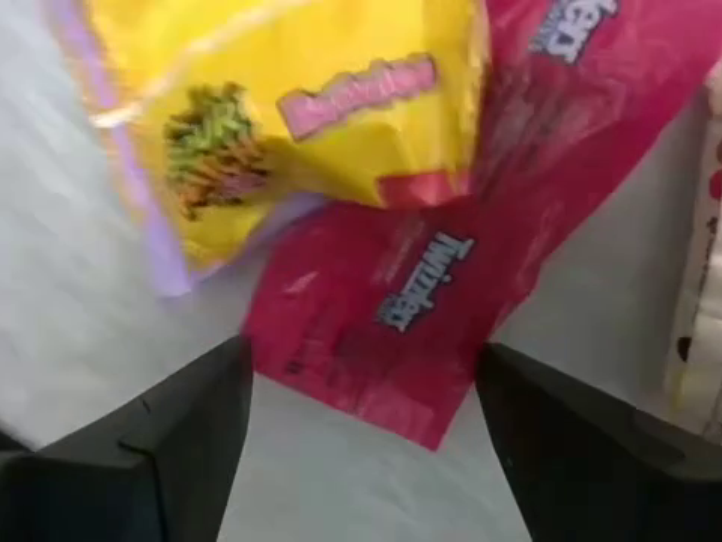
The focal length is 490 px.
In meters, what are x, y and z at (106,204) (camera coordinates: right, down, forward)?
(-0.060, -0.016, 0.110)

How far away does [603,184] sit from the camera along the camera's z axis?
8.8cm

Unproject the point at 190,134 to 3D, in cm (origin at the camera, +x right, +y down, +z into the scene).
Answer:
(-3.1, -2.5, 8.7)

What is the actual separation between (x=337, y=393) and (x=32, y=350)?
88 millimetres

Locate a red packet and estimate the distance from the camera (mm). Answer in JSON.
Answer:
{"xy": [429, 303], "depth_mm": 99}

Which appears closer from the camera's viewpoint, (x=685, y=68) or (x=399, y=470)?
(x=685, y=68)

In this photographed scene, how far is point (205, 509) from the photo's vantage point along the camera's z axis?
0.242 ft

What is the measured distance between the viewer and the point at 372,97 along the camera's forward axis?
0.078 meters

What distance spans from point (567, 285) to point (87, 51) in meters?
0.105

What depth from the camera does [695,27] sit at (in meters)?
0.076

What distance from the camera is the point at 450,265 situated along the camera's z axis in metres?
0.095

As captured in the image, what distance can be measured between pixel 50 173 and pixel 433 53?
3.59 inches

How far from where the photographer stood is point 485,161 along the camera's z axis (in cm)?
8.7

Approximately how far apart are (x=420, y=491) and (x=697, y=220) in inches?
3.42

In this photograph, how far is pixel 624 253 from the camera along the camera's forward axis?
0.317 ft

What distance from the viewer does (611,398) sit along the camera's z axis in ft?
0.261

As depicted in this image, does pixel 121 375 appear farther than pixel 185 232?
Yes

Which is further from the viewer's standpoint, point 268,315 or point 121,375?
point 121,375
